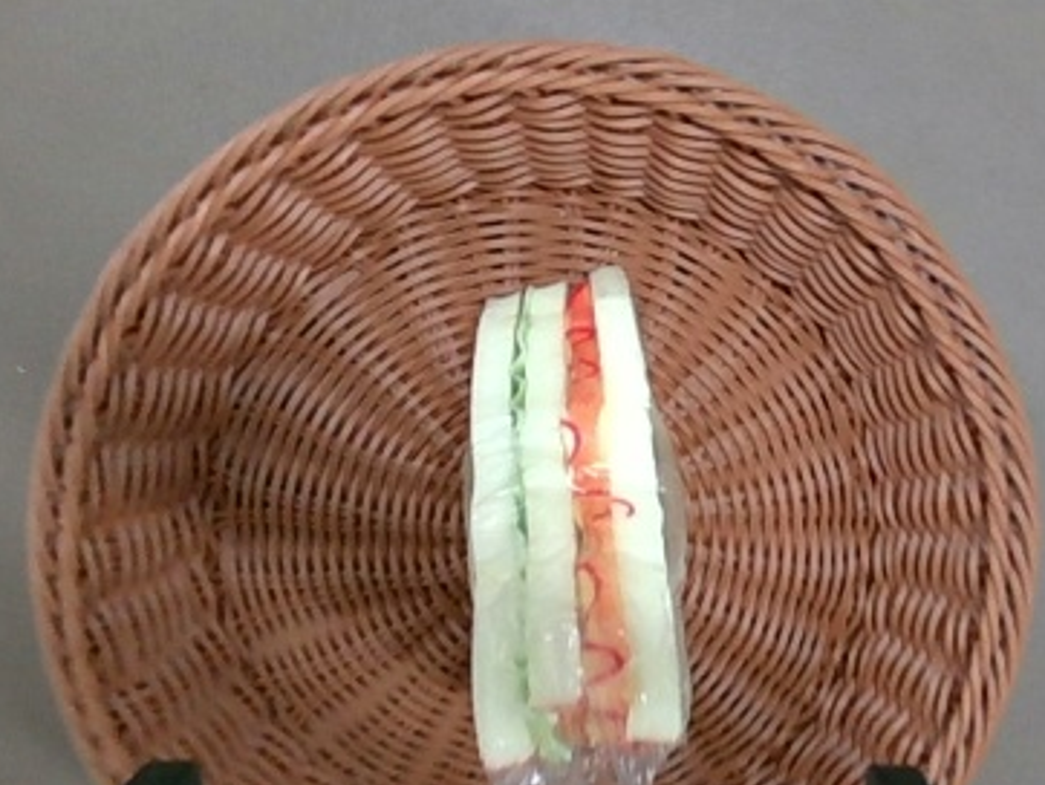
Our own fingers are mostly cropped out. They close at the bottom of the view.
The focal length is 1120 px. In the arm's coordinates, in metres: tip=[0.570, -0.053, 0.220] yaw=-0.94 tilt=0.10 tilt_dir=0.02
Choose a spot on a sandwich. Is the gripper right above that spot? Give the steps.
Sandwich: at (575, 555)
Where the gripper would land: (547, 609)
Offset right in the picture ≈ 0.007 m
Offset up in the picture ≈ 0.011 m
Picture right, in the arm's axes = (cos(yaw), sin(yaw)) = (cos(-0.94), sin(-0.94)) = (0.590, -0.808)
Picture up, in the arm's axes = (-sin(yaw), cos(yaw)) = (0.808, 0.590)
Move = offset right × picture right + offset up × picture up = 0.007 × (0.590, -0.808) + 0.011 × (0.808, 0.590) = (0.013, 0.001) m
Target = tip + move = (0.570, -0.053) + (0.013, 0.001) = (0.583, -0.052) m
Distance to move = √(0.013² + 0.001²) = 0.013 m
Lined up (within 0.02 m)? 0.013 < 0.02, so yes
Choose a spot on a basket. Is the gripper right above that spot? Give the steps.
Basket: at (128, 500)
Where the gripper would land: (547, 609)
Offset right in the picture ≈ -0.126 m
Offset up in the picture ≈ 0.018 m
Picture right, in the arm's axes = (cos(yaw), sin(yaw)) = (cos(-0.94), sin(-0.94)) = (0.590, -0.808)
Picture up, in the arm's axes = (-sin(yaw), cos(yaw)) = (0.808, 0.590)
Move = offset right × picture right + offset up × picture up = -0.126 × (0.590, -0.808) + 0.018 × (0.808, 0.590) = (-0.060, 0.112) m
Target = tip + move = (0.570, -0.053) + (-0.060, 0.112) = (0.510, 0.059) m
Distance to move = √((-0.060)² + 0.112²) = 0.127 m
Lined up (within 0.02 m)? 0.127 ≥ 0.02, so no
